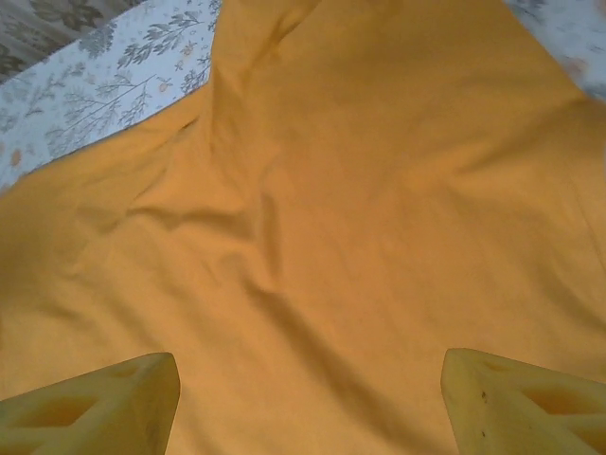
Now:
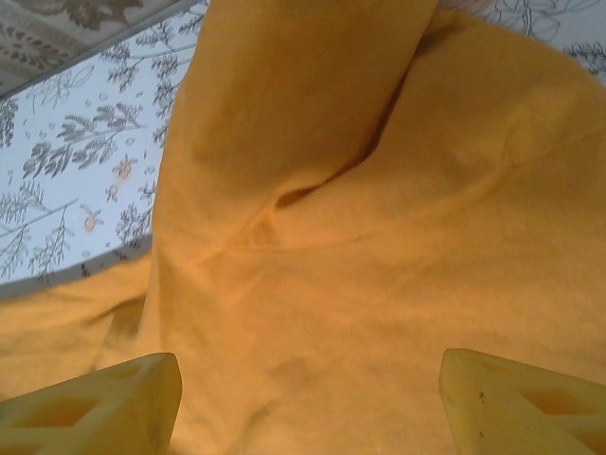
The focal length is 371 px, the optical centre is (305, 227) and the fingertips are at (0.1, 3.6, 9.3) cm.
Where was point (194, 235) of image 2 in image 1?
[235, 56]
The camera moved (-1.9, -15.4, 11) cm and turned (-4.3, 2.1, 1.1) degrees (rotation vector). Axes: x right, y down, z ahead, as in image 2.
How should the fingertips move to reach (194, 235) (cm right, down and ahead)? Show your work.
In image 1: (235, 56)
Lens distortion: small
With the camera's turn undone = (235, 56) rotated by (4.3, -2.1, -1.1) degrees = (214, 21)
Disparity in y = 21 − 235 = -214 px
Pixels from centre = 21 − 227 = -206 px
Depth = (focal length × move down − pixels from centre × move ahead) / disparity = (371 × (-15.4) − (-206) × 11) / (-214) = (-5713.4 − (-2266)) / (-214) = -3447.4 / (-214) = 16.1 cm
Right of the camera = (x − centre x) × depth / focal length = (194 − 305) × 16.1 / 371 = -4.8 cm
Down from the camera = (y − centre y) × depth / focal length = (235 − 227) × 16.1 / 371 = 0.3 cm
From the fingertips = (right, down, depth) − fingertips = (-4.8, 0.3, 16.1) − (0.1, 3.6, 9.3) = (-4.9, -3.3, 6.8) cm
Is that point where the fingertips would close? no
